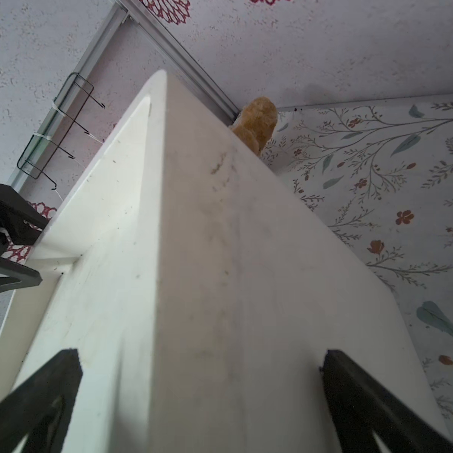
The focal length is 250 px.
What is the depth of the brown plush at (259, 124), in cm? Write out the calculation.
Physical size ≈ 6.7 cm
Opposite edges: (241, 112), (272, 133)
Size in the image = √((272 − 241)² + (133 − 112)²) = 37 px
Distance = focal length × physical size / size in the image = 250 × 6.7 / 37 = 45.3 cm
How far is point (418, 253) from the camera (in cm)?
25.1
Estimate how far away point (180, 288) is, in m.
0.072
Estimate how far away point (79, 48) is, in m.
0.591
